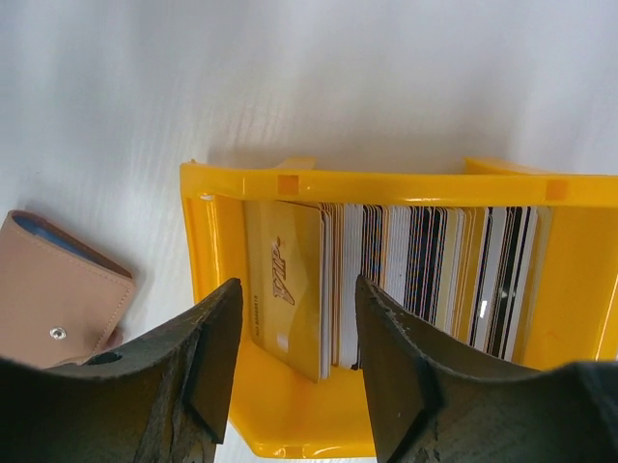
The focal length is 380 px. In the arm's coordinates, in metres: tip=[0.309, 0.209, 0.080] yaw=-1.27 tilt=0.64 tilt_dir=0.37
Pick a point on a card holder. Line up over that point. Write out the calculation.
Card holder: pixel (65, 294)
Going straight down, the gripper lands at: (302, 267)
Error right in the picture ≈ -0.136 m
Error up in the picture ≈ -0.030 m
Picture right, in the arm's axes = (cos(yaw), sin(yaw)) = (cos(-1.27), sin(-1.27)) = (0.296, -0.955)
Picture up, in the arm's axes = (-sin(yaw), cos(yaw)) = (0.955, 0.296)
Move = error right * picture right + error up * picture up = -0.136 * (0.296, -0.955) + (-0.030) * (0.955, 0.296) = (-0.069, 0.121) m
Target = tip + move = (0.309, 0.209) + (-0.069, 0.121) = (0.240, 0.330) m
Distance to move = sqrt((-0.069)^2 + 0.121^2) = 0.139 m
Lined up before moving (within 0.02 m)? 0.139 >= 0.02, so no
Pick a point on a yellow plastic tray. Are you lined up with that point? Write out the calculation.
Yellow plastic tray: pixel (288, 417)
Going straight down, the gripper lands at: (302, 267)
Error right in the picture ≈ -0.005 m
Error up in the picture ≈ -0.067 m
Picture right, in the arm's axes = (cos(yaw), sin(yaw)) = (cos(-1.27), sin(-1.27)) = (0.296, -0.955)
Picture up, in the arm's axes = (-sin(yaw), cos(yaw)) = (0.955, 0.296)
Move = error right * picture right + error up * picture up = -0.005 * (0.296, -0.955) + (-0.067) * (0.955, 0.296) = (-0.065, -0.015) m
Target = tip + move = (0.309, 0.209) + (-0.065, -0.015) = (0.244, 0.194) m
Distance to move = sqrt((-0.065)^2 + (-0.015)^2) = 0.067 m
Lined up (within 0.02 m)? 0.067 >= 0.02, so no
